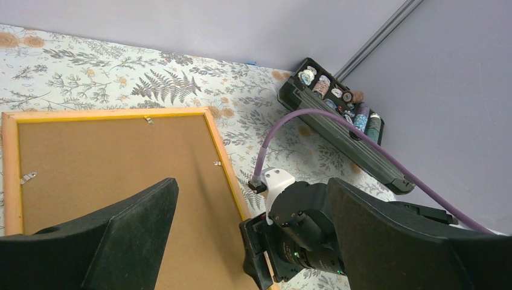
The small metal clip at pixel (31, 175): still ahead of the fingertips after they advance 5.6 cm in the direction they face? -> Yes.
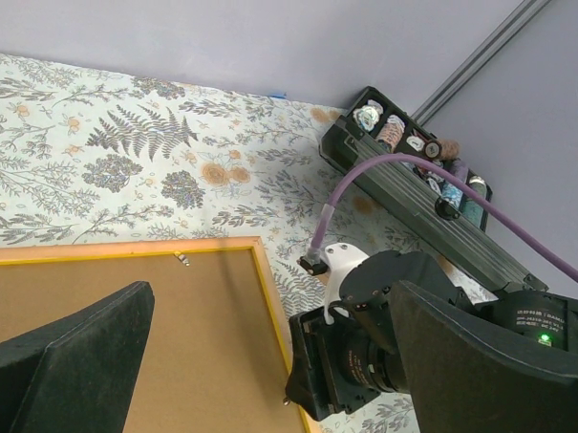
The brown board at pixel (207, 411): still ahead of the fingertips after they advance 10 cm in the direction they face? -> No.
